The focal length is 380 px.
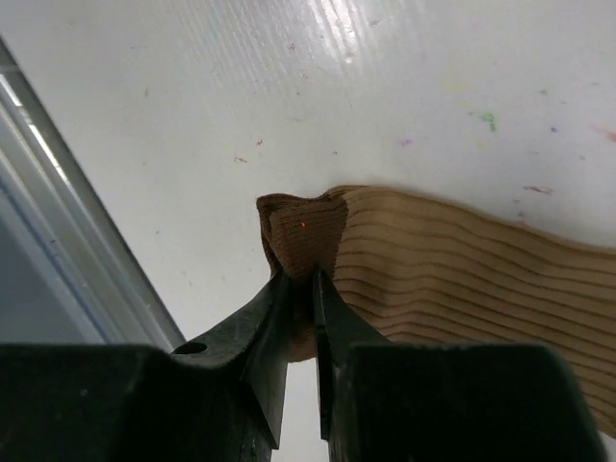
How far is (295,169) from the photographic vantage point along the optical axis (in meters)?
0.170

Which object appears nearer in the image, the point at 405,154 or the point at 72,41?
the point at 405,154

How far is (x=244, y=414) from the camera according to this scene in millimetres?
64

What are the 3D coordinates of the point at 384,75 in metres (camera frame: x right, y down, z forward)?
(0.025, -0.057, 0.140)

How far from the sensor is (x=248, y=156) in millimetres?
177

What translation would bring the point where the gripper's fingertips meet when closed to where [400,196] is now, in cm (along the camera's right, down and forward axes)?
(4.0, -3.1, 0.3)

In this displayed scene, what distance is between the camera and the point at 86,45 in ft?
0.610

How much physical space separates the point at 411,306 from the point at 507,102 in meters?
0.087

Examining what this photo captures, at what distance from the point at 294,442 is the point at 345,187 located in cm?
19.2

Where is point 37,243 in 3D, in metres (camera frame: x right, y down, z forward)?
(-0.202, 0.010, 0.271)

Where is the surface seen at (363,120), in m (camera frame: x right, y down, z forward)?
(0.019, -0.043, 0.150)

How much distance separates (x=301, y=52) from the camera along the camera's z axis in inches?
5.81

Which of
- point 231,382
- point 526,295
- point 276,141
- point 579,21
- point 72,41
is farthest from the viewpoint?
point 72,41

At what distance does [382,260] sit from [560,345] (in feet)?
0.250

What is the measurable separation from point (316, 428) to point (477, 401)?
0.241 metres

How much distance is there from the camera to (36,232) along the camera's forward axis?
26.6cm

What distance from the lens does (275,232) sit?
131mm

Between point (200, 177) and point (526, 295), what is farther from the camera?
point (200, 177)

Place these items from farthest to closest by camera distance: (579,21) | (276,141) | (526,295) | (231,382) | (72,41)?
(72,41)
(276,141)
(526,295)
(579,21)
(231,382)

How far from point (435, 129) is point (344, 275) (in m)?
0.070

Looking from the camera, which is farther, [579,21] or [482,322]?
[482,322]

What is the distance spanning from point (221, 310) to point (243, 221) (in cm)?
6.7

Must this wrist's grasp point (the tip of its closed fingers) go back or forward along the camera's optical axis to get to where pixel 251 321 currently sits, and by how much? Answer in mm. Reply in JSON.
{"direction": "back", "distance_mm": 57}

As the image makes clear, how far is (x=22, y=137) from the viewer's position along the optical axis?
9.07 inches

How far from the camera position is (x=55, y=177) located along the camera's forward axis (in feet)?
0.770

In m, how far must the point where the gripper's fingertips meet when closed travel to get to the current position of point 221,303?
0.097

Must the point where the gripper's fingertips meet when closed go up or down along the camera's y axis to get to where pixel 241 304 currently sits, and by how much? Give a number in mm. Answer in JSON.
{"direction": "down", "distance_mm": 26}
